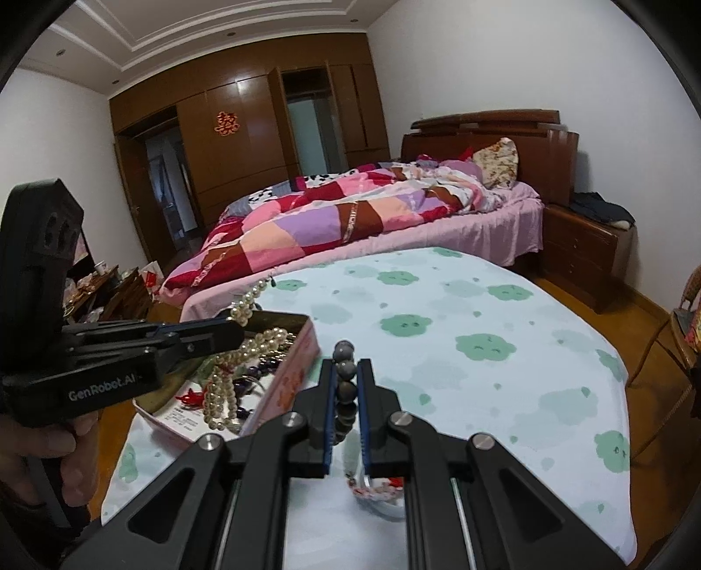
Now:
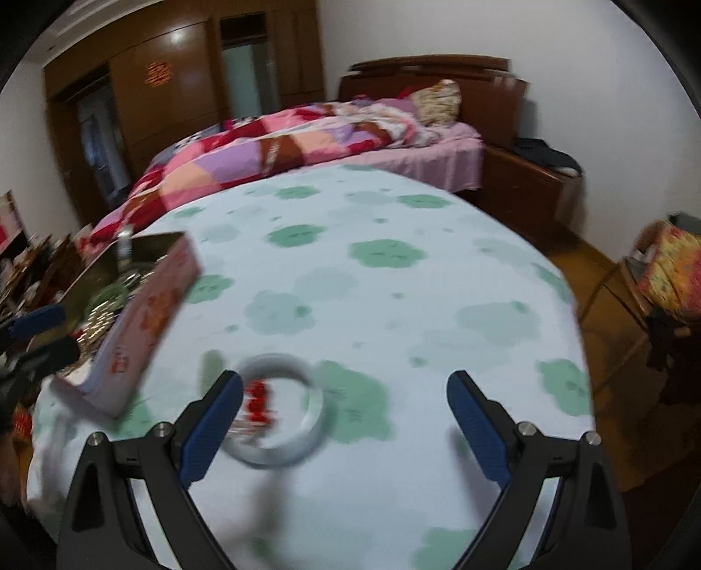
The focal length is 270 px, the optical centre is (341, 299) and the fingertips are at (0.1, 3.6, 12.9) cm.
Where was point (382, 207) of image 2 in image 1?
[475, 298]
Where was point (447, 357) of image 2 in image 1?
[533, 434]
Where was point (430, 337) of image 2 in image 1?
[521, 419]
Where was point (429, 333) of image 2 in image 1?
[520, 416]
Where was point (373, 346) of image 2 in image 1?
[481, 427]
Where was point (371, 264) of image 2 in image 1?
[474, 357]
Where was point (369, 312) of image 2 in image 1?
[476, 400]
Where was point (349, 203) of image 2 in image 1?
[447, 293]
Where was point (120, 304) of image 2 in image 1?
[241, 375]
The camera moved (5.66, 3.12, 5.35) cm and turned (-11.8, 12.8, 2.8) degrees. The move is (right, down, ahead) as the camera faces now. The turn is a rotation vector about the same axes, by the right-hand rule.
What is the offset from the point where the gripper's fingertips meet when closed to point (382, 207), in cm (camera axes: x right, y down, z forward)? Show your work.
Match in image 1: (475, 298)
Lens distortion: too large to triangulate
Depth: about 31.3 cm
Right of the camera: about 4.9 cm
Down from the camera: about -11.3 cm
From the fingertips = (right, down, depth) - fingertips = (4.9, -11.3, 31.3) - (0.1, 3.6, 12.9) = (4.8, -14.9, 18.4) cm
Would closing now pinch that exact spot? no
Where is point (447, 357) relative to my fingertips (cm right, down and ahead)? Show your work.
Match in image 1: (533, 434)
Lens distortion: too large to triangulate
Depth: about 16.0 cm
Right of the camera: about 6.8 cm
Down from the camera: about 3.7 cm
From the fingertips = (right, down, depth) - fingertips = (6.8, 3.7, 16.0) - (0.1, 3.6, 12.9) = (6.7, 0.1, 3.1) cm
Would closing now pinch that exact spot? no
